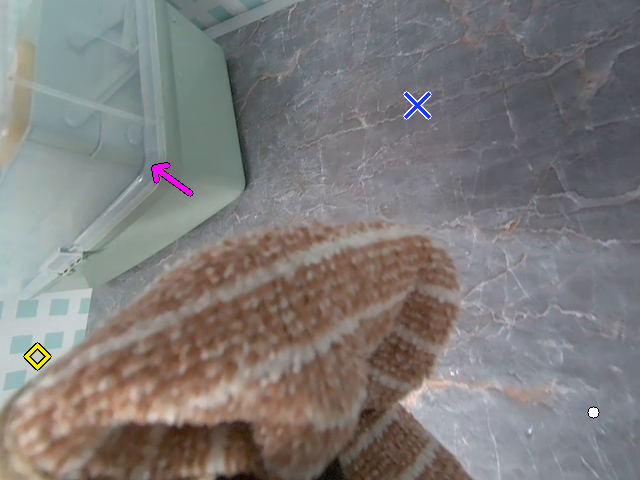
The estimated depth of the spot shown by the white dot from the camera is 19.2 cm.
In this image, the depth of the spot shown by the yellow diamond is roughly 56.4 cm.
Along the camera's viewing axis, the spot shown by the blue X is 25.5 cm out.
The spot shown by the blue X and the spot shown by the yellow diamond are 73.4 cm apart.
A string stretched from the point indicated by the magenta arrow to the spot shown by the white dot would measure 30.7 cm.
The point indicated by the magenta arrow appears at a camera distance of 25.0 cm.
